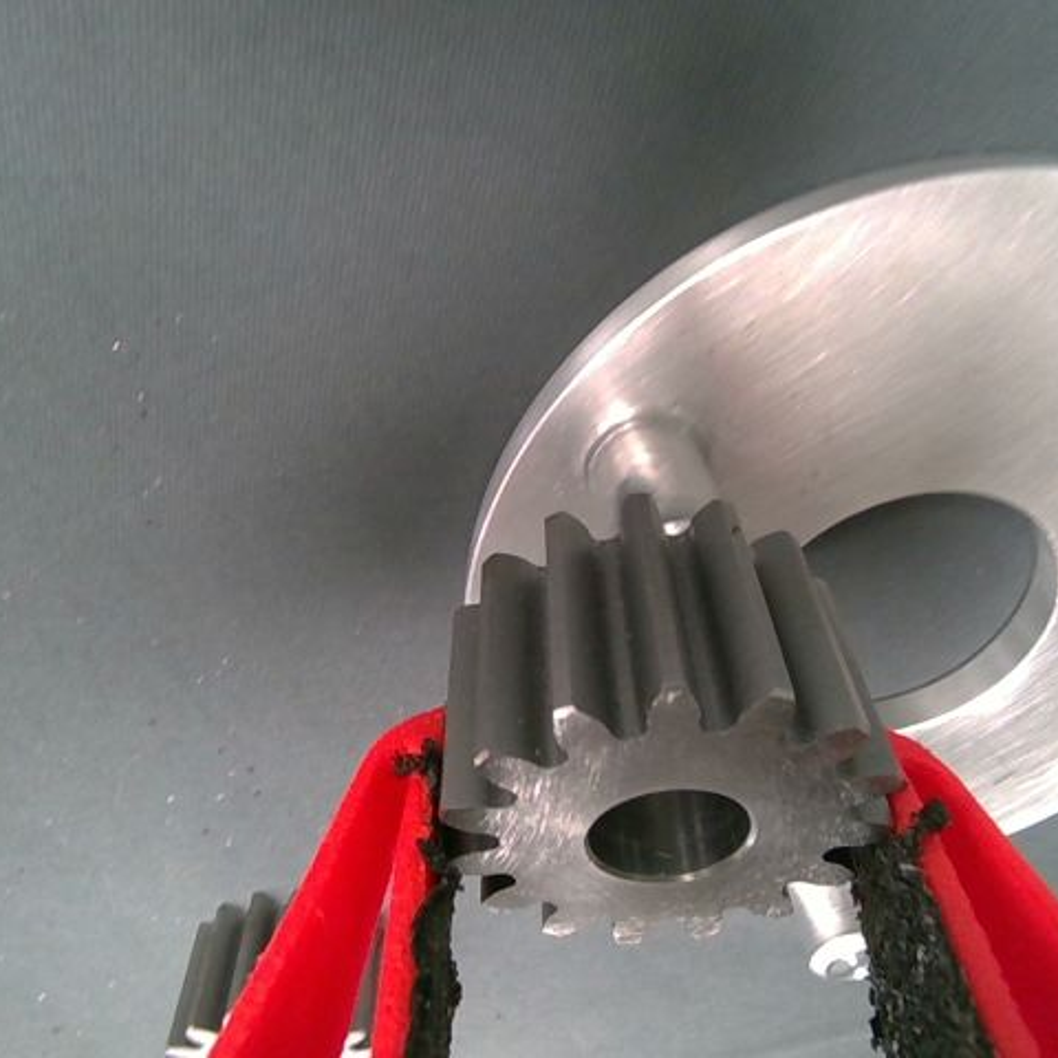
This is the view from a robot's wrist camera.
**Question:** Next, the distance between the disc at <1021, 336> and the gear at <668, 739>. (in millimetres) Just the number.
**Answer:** 75

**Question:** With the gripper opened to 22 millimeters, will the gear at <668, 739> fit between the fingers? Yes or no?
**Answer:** No

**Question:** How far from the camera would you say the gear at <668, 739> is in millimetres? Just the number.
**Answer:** 68

